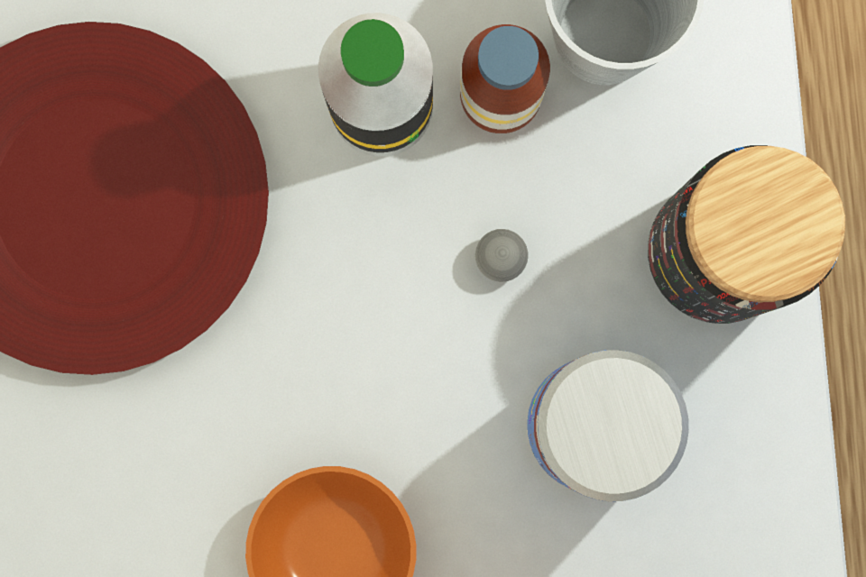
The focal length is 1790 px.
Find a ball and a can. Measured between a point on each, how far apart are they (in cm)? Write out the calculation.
Ball: pixel (502, 255), depth ≈ 95.8 cm
Can: pixel (609, 425), depth ≈ 87.0 cm
Gap across the image ≈ 9.8 cm
Depth gap = 95.8 − 87.0 = 8.8 cm
Total distance = √(gap across the image² + depth gap²) = √(9.8² + 8.8²) = 13.2 cm
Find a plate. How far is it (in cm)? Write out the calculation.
Location: (120, 197)
Opposite edges: (134, 27), (134, 368)
Size in the image = 368 − 27 = 341 px
True size ≈ 18.7 cm
Distance = focal length × true size / size in the image = 1790 × 18.7 / 341 = 98.2 cm
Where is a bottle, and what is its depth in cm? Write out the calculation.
Location: (503, 78)
Opposite edges: (461, 71), (546, 86)
Size in the image = √((546 − 461)² + (86 − 71)²) = 86 px
True size ≈ 4.4 cm
Distance = focal length × true size / size in the image = 1790 × 4.4 / 86 = 91.6 cm
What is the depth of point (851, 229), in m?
1.82
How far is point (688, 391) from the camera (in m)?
0.98
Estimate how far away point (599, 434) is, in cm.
87.0
